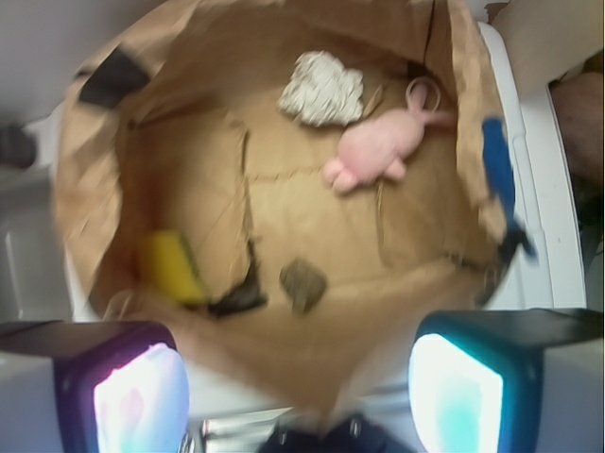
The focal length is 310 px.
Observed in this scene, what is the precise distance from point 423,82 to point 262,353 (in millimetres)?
224

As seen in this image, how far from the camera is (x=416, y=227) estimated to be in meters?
0.246

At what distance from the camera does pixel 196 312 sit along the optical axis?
0.810 ft

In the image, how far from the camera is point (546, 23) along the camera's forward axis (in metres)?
0.193

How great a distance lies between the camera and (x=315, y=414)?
132mm

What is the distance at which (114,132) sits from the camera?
0.533 feet

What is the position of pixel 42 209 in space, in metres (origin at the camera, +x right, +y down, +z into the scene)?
(-0.269, -0.024, 0.324)

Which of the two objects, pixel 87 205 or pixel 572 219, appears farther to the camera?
pixel 572 219

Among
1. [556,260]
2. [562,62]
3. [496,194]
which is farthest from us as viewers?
[556,260]

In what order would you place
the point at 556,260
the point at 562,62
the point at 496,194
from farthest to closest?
1. the point at 556,260
2. the point at 562,62
3. the point at 496,194

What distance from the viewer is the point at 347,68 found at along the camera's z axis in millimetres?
244

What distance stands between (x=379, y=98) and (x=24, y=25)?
0.256m

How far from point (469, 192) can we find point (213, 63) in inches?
7.85

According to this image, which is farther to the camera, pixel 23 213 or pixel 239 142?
pixel 23 213

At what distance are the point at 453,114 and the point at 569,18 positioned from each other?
0.317 feet

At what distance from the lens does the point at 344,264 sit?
25.0 centimetres

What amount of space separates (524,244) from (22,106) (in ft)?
1.266

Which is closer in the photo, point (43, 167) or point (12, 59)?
point (12, 59)

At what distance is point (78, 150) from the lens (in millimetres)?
153

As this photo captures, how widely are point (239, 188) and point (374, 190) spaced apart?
4.27 inches

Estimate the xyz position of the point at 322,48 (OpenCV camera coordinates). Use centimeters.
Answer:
(2.7, -14.0, 23.3)

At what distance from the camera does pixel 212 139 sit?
253 mm

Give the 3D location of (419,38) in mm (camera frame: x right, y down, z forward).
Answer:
(80, -118, 182)
